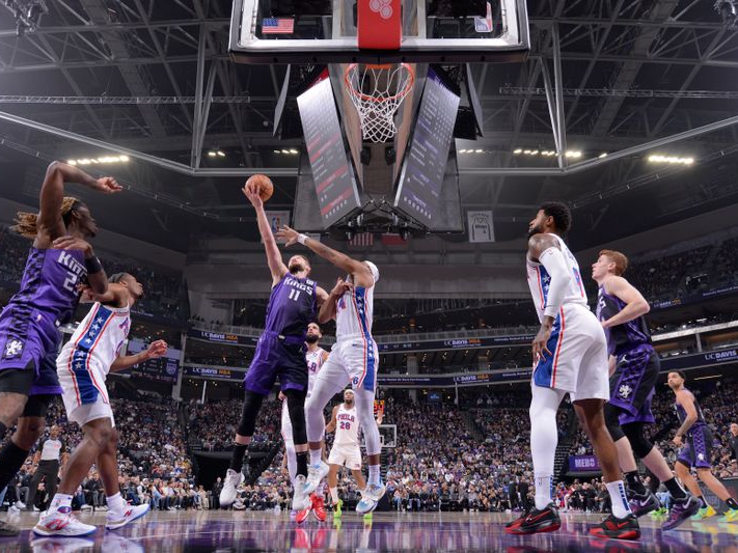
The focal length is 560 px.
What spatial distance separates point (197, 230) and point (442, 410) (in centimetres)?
1890

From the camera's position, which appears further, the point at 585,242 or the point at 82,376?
the point at 585,242

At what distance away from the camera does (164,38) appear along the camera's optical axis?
815 inches

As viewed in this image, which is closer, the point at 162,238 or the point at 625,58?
the point at 625,58

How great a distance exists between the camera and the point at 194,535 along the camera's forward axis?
3.61 metres

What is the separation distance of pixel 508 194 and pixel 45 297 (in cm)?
2837

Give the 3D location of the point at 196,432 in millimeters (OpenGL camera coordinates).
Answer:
(-8875, -8022, -29009)

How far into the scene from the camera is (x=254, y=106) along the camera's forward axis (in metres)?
24.3

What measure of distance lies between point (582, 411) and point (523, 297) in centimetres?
3135

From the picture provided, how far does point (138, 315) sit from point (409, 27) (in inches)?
1129

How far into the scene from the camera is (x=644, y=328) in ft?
17.5

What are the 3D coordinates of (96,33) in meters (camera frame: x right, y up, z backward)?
(-9.40, 8.37, -19.40)

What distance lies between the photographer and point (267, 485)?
19879mm

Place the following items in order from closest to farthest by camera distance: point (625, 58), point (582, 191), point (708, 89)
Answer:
point (625, 58)
point (708, 89)
point (582, 191)

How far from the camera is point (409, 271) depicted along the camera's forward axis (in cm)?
3431

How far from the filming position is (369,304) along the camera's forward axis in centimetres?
560

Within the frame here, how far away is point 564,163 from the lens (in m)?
14.8

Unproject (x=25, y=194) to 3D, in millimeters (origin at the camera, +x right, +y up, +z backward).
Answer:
(-17662, 4216, -28956)

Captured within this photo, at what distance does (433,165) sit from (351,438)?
519 centimetres

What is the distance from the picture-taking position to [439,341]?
3578 centimetres

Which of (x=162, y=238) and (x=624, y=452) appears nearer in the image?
(x=624, y=452)

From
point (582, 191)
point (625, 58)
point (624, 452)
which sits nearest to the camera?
point (624, 452)

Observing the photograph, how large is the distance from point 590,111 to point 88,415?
81.0 feet
